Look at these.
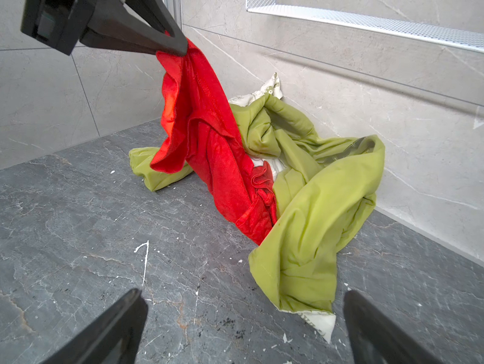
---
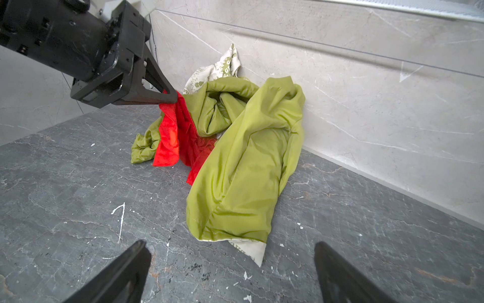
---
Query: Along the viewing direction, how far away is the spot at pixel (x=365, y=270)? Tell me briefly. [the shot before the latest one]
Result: Estimated at 341 millimeters.
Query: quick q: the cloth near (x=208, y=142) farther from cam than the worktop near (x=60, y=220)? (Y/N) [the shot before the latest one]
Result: N
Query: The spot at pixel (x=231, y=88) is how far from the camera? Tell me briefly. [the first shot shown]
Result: Maybe 605 millimeters.
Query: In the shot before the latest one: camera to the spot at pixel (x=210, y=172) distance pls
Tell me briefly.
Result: It's 264 millimeters away.
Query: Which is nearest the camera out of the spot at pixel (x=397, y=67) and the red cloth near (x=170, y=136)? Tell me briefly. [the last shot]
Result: Looks like the red cloth near (x=170, y=136).
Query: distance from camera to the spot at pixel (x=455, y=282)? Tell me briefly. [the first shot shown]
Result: 342 millimeters, roughly.
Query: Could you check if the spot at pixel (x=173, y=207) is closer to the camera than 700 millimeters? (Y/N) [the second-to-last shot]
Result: Y
